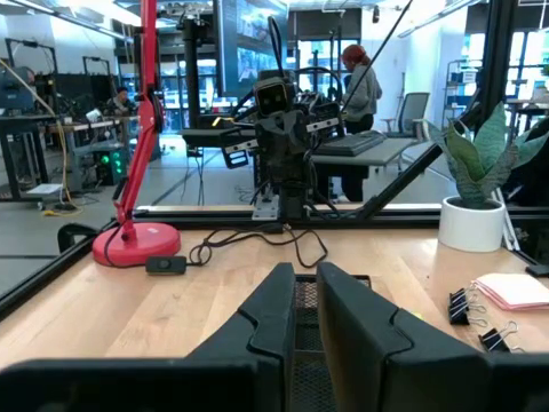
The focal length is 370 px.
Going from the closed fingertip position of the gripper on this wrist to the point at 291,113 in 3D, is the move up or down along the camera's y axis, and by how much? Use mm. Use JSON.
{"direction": "up", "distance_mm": 152}

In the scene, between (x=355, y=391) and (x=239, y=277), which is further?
(x=239, y=277)

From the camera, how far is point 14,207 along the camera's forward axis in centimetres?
375.9

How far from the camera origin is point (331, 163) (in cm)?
115.9

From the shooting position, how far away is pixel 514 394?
36 mm

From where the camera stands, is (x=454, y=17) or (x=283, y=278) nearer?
(x=283, y=278)

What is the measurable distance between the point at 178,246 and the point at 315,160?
65.5 centimetres

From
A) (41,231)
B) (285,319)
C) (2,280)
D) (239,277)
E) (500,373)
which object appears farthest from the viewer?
(41,231)

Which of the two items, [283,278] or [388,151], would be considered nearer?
[283,278]

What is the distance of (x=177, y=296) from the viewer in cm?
49.7

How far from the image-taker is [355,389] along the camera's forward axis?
74 mm

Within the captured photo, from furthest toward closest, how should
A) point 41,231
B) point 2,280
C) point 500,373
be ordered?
point 41,231
point 2,280
point 500,373

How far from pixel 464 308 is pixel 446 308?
2.8 centimetres

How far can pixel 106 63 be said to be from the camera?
476.2 centimetres

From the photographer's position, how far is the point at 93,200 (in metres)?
3.958

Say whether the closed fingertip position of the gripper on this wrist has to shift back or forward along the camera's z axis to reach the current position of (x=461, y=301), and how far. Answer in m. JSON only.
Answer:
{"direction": "forward", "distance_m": 0.340}

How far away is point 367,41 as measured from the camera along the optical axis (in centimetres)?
444.6

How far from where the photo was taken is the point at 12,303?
0.469 m

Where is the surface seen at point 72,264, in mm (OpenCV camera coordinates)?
(-330, 96, 595)

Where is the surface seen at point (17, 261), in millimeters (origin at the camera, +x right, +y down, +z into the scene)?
(-1815, 392, 2555)

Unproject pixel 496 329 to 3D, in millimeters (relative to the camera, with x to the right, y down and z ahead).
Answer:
(249, 138, 415)

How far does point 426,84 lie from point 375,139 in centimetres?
381.7

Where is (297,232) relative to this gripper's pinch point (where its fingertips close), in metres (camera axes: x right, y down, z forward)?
(0.037, 0.032, 0.611)

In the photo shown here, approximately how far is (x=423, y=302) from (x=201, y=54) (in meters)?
1.213

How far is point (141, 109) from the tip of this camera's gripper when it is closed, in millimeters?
427

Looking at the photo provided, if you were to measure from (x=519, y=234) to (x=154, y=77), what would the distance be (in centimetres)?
71.7

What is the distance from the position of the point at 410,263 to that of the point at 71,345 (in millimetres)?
477
